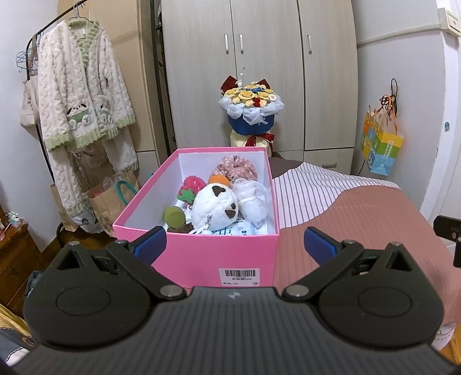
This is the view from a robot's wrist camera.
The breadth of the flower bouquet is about 10.0in.
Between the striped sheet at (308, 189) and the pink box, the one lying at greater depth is the striped sheet.
